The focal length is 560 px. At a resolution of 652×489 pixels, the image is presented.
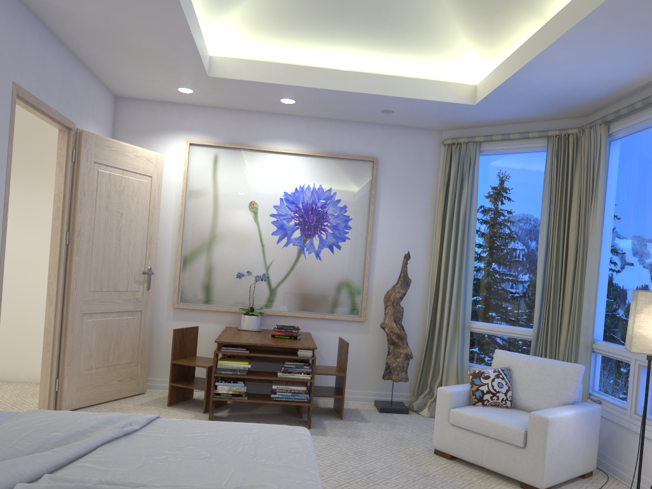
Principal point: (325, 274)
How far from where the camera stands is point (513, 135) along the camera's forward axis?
15.1ft

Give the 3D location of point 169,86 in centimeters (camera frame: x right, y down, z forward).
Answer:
(-123, -147, 442)

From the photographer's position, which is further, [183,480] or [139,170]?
[139,170]

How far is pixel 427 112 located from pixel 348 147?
795 mm

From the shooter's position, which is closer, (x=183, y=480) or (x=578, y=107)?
(x=183, y=480)

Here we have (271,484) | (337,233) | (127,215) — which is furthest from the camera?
(337,233)

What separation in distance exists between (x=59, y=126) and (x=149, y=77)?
0.80 metres

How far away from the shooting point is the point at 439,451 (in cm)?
375

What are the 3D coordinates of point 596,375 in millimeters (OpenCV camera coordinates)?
(1901, 705, 3956)

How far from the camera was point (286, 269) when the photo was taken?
498 centimetres

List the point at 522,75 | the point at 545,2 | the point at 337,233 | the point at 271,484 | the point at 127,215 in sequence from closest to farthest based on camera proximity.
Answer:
the point at 271,484, the point at 545,2, the point at 522,75, the point at 127,215, the point at 337,233

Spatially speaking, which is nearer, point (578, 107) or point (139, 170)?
point (578, 107)

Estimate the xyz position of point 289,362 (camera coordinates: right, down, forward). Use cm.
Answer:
(-27, 65, 415)

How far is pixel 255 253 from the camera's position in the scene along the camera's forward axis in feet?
16.3

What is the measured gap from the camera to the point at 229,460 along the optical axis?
1.89 meters

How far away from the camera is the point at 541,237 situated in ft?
14.6

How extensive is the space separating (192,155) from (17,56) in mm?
1905

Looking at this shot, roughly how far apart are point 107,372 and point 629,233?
12.9 feet

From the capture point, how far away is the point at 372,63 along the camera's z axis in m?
4.26

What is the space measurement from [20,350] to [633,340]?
461cm

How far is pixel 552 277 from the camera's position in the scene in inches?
173

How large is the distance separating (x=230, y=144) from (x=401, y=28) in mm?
1752

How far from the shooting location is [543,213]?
14.6ft
